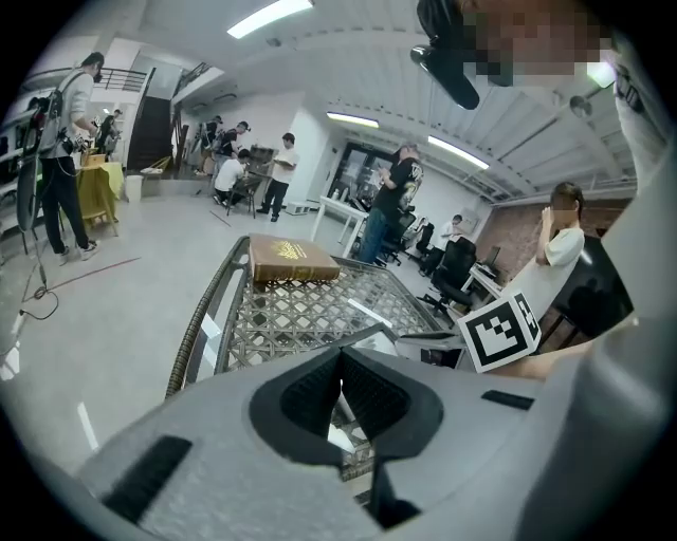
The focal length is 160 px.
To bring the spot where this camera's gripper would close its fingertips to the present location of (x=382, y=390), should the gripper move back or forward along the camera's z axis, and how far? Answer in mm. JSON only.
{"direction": "back", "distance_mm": 38}

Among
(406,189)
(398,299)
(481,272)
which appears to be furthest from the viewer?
(481,272)

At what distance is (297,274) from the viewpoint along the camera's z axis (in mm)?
364

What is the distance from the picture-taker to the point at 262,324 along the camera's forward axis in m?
0.26

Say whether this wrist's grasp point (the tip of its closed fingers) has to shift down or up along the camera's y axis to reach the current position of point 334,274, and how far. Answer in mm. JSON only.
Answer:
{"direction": "up", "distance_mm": 42}

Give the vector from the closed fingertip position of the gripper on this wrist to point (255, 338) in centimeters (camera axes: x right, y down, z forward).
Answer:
(-14.2, 5.7, 11.8)

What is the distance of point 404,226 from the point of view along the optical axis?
2.36 meters

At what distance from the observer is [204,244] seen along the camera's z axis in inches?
54.22

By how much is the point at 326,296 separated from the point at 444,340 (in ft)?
0.92

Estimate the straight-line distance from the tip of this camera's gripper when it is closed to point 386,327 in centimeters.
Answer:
20.8

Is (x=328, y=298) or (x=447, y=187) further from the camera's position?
(x=447, y=187)

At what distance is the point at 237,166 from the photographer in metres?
2.25

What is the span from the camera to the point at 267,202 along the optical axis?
9.098ft

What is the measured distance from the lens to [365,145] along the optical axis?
4.21 m

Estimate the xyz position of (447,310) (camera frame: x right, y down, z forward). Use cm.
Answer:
(155.7, 58.0, 200.9)

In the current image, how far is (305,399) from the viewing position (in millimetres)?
72

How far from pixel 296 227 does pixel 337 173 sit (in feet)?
10.10

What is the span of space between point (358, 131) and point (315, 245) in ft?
16.39

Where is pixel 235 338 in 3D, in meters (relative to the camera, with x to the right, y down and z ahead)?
(-0.160, 0.106, 0.210)

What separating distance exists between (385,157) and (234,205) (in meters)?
4.26

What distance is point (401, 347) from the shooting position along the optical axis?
231 mm

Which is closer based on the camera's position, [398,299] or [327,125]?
[398,299]

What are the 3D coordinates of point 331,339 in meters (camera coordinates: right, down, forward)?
(-0.015, 0.133, 0.290)

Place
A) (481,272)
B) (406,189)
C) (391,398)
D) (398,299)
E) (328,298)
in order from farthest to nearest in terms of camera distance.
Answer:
(481,272) > (406,189) > (398,299) > (328,298) > (391,398)

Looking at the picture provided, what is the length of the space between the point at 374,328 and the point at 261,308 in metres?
0.22

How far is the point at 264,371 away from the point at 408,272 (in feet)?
11.58

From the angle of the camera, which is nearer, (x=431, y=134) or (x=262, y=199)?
(x=431, y=134)
